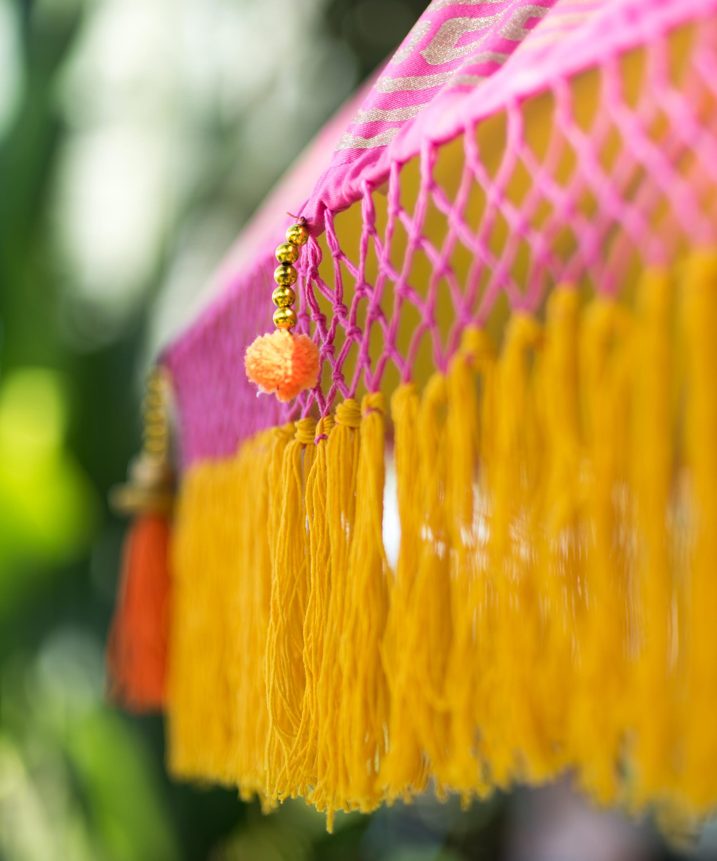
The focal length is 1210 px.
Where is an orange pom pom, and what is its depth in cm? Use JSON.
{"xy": [282, 363], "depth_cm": 45.8}
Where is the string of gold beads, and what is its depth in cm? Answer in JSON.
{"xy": [288, 274], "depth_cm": 47.8}
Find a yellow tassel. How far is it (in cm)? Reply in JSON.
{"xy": [651, 545], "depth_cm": 36.1}
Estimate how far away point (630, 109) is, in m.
0.379
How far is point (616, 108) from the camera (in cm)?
37.4
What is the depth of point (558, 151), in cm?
39.2
